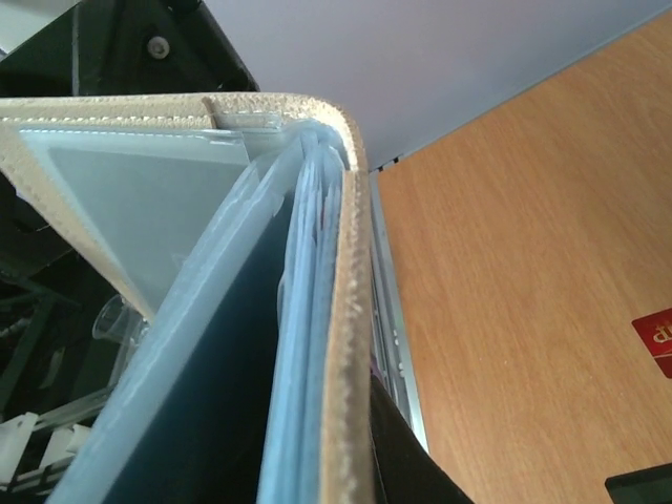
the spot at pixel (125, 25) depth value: 12.7 centimetres
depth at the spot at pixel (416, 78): 63.0 centimetres
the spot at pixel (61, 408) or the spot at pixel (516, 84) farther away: the spot at pixel (61, 408)
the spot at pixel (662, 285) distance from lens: 35.8 centimetres
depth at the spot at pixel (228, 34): 56.2 centimetres
